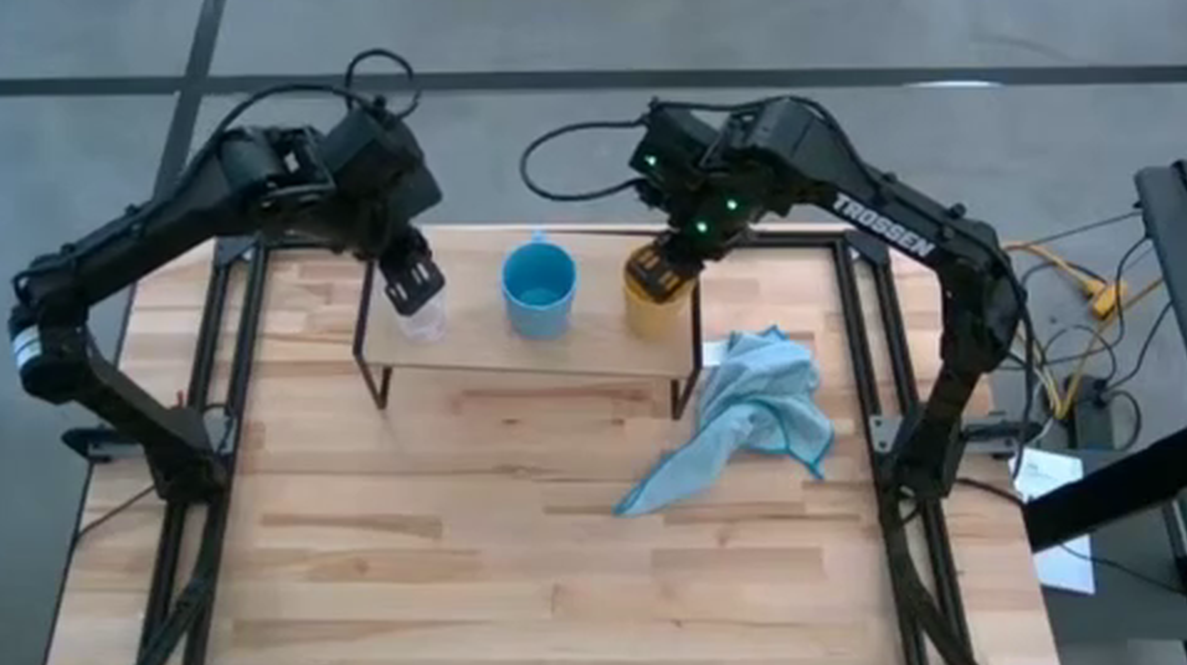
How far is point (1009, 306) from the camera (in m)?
0.693
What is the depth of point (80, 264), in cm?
62.5
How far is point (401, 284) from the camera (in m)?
0.752
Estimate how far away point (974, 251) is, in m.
0.645
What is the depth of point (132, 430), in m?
0.828
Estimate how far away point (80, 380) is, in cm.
68.4
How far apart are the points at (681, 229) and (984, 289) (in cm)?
28.4
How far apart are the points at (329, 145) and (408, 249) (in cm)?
14.6
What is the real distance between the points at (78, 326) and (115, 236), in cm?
8.6
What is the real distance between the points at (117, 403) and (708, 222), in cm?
60.5
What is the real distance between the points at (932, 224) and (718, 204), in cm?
18.1
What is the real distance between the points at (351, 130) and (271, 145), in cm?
6.5
